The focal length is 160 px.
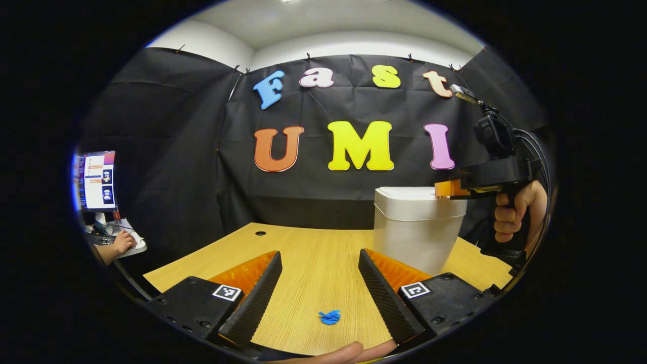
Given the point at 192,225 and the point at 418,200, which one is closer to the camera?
the point at 418,200

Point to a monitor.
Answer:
(96, 181)

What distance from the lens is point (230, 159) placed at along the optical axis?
81.1 centimetres

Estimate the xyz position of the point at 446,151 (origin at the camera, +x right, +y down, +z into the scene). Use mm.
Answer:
(676, -210, 665)

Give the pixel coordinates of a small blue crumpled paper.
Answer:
[329, 317]

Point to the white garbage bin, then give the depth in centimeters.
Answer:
[417,228], 24.1 centimeters

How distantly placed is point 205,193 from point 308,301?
824 millimetres

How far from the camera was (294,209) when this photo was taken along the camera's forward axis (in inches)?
30.83

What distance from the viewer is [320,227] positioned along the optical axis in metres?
0.770

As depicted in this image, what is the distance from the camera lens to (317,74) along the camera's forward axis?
792 mm

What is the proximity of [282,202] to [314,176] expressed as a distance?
0.217 metres

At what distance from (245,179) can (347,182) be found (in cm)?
54.0

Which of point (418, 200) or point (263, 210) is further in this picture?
point (263, 210)

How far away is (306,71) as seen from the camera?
31.72 inches

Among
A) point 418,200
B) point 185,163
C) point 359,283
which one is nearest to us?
point 418,200

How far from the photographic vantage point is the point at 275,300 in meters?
0.268

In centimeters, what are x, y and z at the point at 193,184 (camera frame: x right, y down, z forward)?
(-68.9, -1.1, 67.4)

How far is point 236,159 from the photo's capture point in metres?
0.815

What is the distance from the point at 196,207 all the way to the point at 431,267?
102.6 centimetres

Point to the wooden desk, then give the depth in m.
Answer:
[313, 252], 0.520 m

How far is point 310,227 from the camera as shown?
2.553 feet
